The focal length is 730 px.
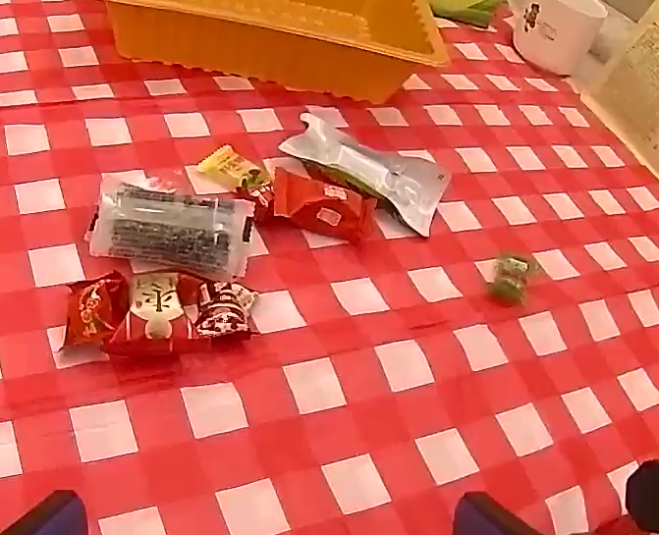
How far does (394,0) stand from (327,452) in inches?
17.84

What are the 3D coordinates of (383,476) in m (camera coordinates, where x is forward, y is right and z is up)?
(0.351, 0.028, -0.103)

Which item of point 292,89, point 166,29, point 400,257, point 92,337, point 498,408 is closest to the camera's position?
point 92,337

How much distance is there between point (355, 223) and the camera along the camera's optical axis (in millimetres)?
446

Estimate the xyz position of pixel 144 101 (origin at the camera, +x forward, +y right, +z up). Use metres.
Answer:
(0.497, -0.128, 0.119)

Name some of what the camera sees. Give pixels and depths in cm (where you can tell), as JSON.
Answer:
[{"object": "lone green candy", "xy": [512, 276], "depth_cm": 46.1}, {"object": "white mug", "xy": [556, 19], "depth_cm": 68.7}, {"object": "dark clear-wrapped pack", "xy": [173, 225]}, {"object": "orange tray", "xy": [192, 43], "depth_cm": 52.3}, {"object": "silver pouch", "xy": [369, 171], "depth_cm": 48.4}]

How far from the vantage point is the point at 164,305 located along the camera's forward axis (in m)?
0.344

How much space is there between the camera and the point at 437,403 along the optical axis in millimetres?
390

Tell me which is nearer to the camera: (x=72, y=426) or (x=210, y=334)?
(x=72, y=426)

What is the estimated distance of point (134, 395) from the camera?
1.102 ft

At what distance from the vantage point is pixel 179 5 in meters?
0.484

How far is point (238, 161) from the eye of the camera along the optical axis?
46.6 centimetres

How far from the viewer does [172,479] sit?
317mm

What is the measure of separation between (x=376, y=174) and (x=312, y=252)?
0.257ft

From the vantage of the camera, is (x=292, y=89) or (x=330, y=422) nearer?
(x=330, y=422)

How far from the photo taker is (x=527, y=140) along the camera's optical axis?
61.6 cm

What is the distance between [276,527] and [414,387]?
116mm

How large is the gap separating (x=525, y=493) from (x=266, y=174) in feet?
0.827
